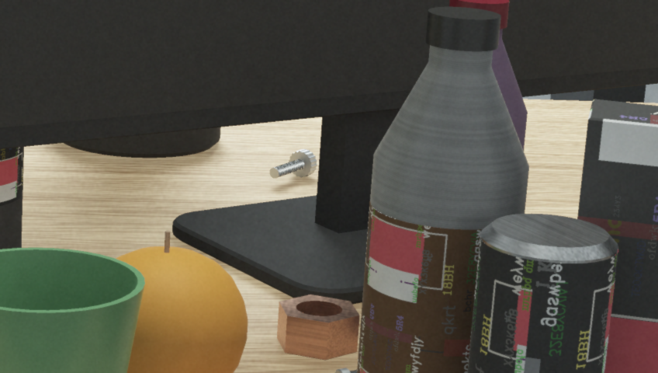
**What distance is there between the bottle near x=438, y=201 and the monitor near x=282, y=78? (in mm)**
329 millimetres

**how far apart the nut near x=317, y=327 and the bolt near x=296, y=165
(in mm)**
353 millimetres

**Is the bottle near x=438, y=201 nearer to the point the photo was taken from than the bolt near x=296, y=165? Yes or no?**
Yes

